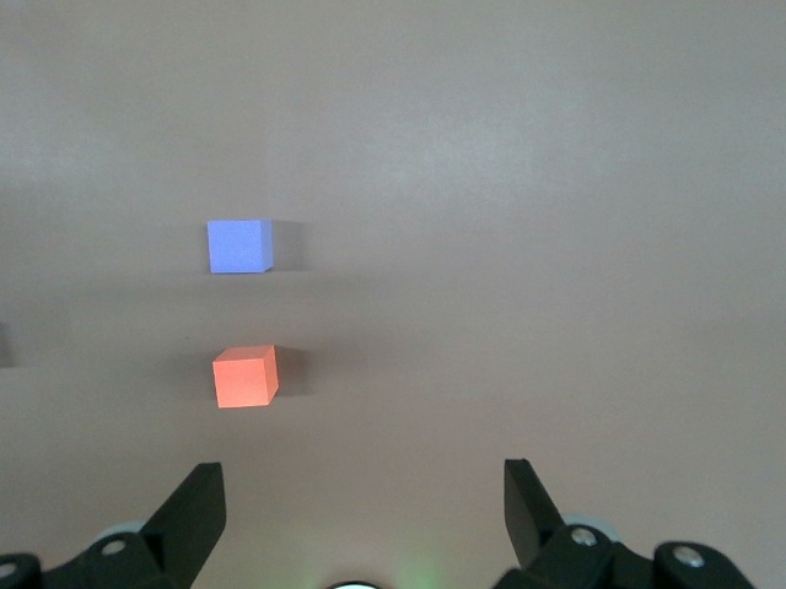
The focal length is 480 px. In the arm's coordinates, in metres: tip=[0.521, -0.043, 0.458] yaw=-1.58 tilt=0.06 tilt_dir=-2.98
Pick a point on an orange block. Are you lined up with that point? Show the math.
Orange block: at (243, 371)
Where the gripper would land: (380, 281)
Offset right in the picture ~ -0.166 m
Offset up in the picture ~ -0.099 m
Picture right, in the arm's axes = (cos(yaw), sin(yaw)) = (cos(-1.58), sin(-1.58)) = (-0.009, -1.000)
Picture up, in the arm's axes = (-sin(yaw), cos(yaw)) = (1.000, -0.009)
Move = offset right * picture right + offset up * picture up = -0.166 * (-0.009, -1.000) + (-0.099) * (1.000, -0.009) = (-0.098, 0.167) m
New position = tip + move = (0.521, -0.043) + (-0.098, 0.167) = (0.423, 0.124) m
Length of the move = sqrt((-0.098)**2 + 0.167**2) = 0.194 m
Lined up (within 0.02 m)? 0.194 >= 0.02, so no
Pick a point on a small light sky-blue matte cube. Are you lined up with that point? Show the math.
Small light sky-blue matte cube: at (238, 244)
Where the gripper would land: (380, 281)
Offset right in the picture ~ -0.160 m
Offset up in the picture ~ 0.054 m
Picture right, in the arm's axes = (cos(yaw), sin(yaw)) = (cos(-1.58), sin(-1.58)) = (-0.009, -1.000)
Picture up, in the arm's axes = (-sin(yaw), cos(yaw)) = (1.000, -0.009)
Move = offset right * picture right + offset up * picture up = -0.160 * (-0.009, -1.000) + 0.054 * (1.000, -0.009) = (0.055, 0.160) m
New position = tip + move = (0.521, -0.043) + (0.055, 0.160) = (0.576, 0.117) m
Length of the move = sqrt(0.055**2 + 0.160**2) = 0.169 m
Lined up (within 0.02 m)? 0.169 >= 0.02, so no
